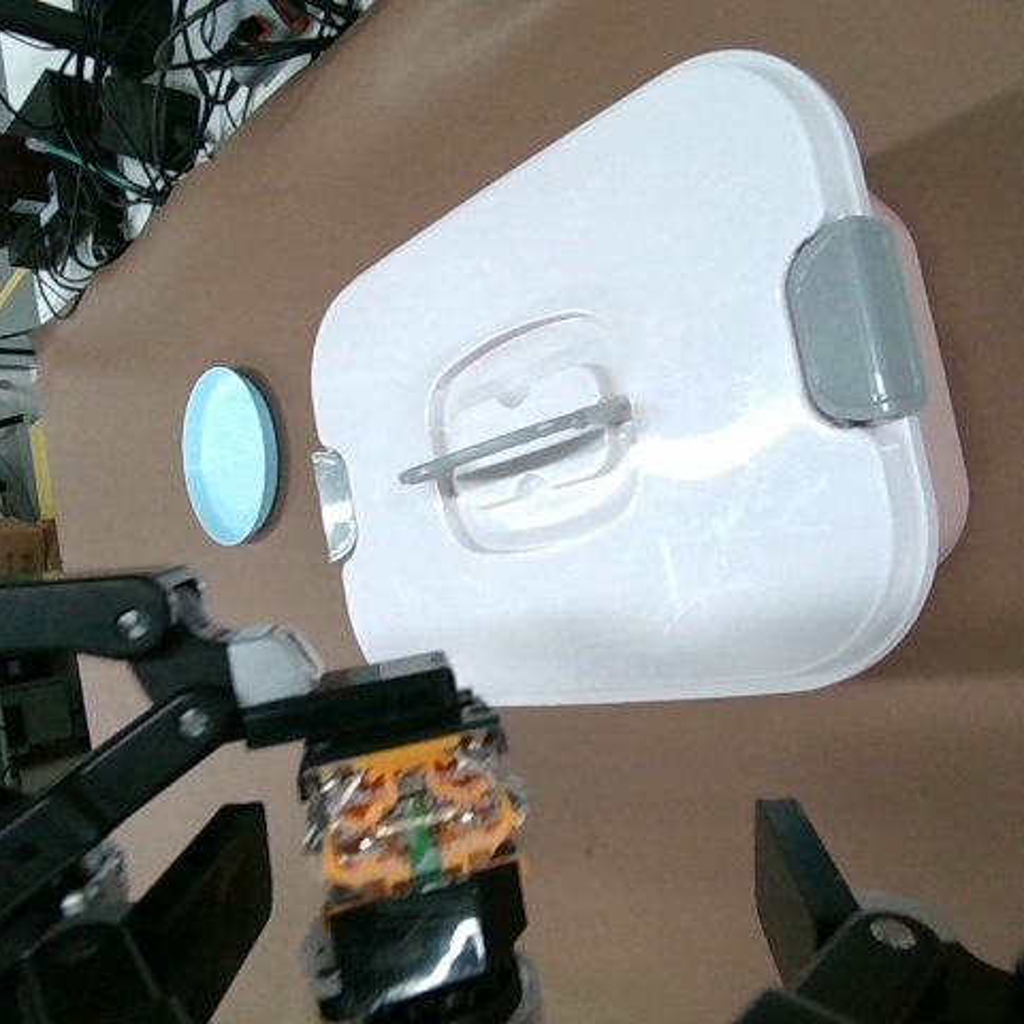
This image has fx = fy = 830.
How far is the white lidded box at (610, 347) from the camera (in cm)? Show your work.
Physical span ≈ 23.5 cm
Endpoints: (563, 137), (690, 699)
Apparent span = √((690 − 563)² + (699 − 137)²) = 576 px
Depth = focal length × physical span / apparent span = 830 × 23.5 / 576 = 33.9 cm
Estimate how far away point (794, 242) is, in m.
0.276
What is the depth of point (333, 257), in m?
0.725
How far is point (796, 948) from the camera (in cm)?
12.1
